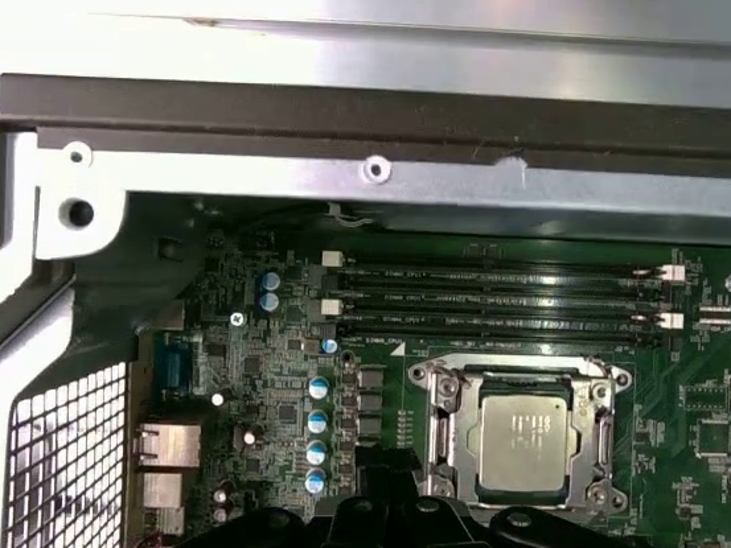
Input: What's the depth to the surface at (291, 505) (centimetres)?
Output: I'd say 23.3 cm.
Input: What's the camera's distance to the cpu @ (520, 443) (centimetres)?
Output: About 23.1 cm.
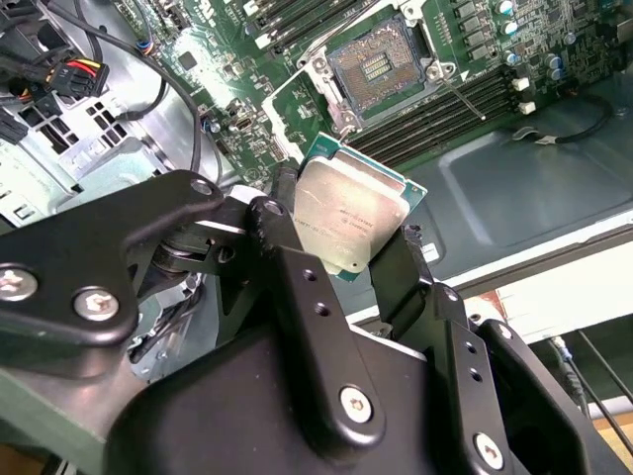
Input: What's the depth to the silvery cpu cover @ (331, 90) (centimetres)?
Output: I'd say 29.5 cm.
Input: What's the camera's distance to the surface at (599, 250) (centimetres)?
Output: About 19.9 cm.
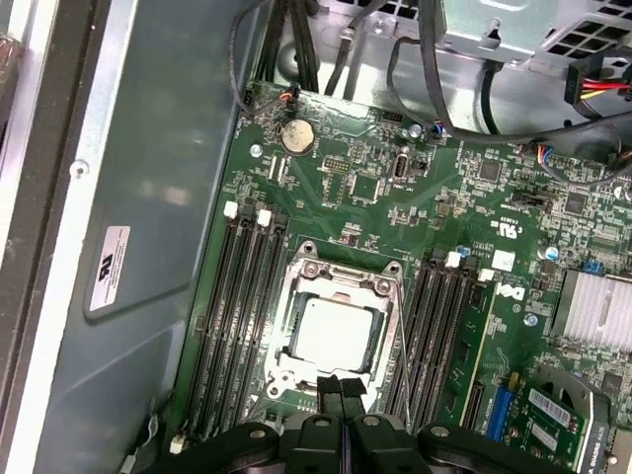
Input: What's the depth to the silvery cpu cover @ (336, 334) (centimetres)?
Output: I'd say 24.0 cm.
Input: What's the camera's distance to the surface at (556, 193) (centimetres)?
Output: About 24.6 cm.
